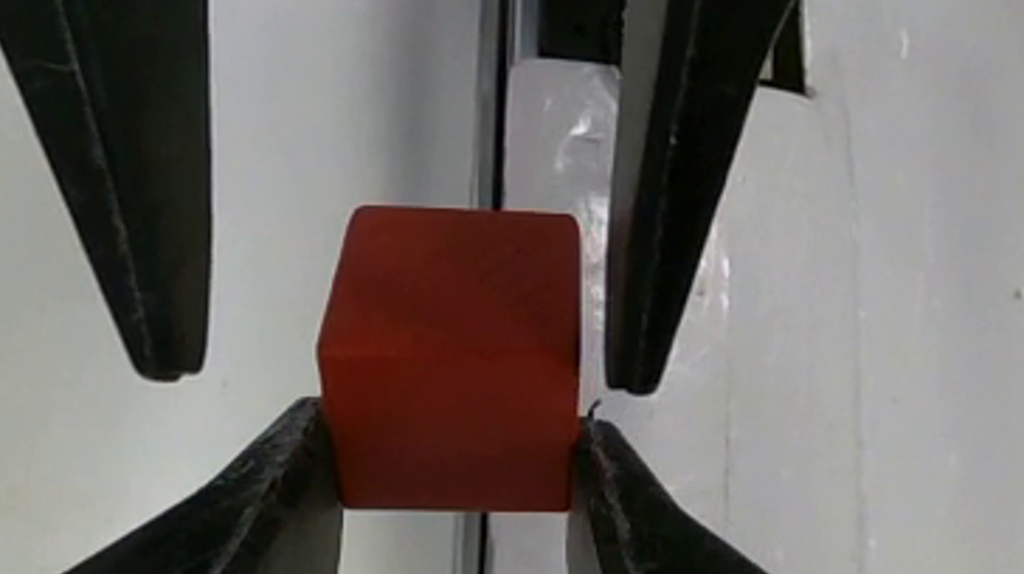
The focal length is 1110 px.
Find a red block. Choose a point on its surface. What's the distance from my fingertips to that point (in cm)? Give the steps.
Where the fingertips would meet: pixel (455, 438), depth ≈ 14.9 cm
Red block: pixel (454, 316), depth ≈ 13.1 cm
Forward = object depth − fingertip depth = 13.1 − 14.9 = -1.8 cm
Right of the fingertips ≈ 0.1 cm
Down from the fingertips ≈ -1.6 cm
Straight-line distance = √(forward² + right² + down²) = √((-1.8)² + 0.1² + (-1.6)²) = 2.4 cm
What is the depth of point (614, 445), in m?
0.129
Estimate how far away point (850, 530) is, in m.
0.433
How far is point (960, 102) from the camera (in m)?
0.479
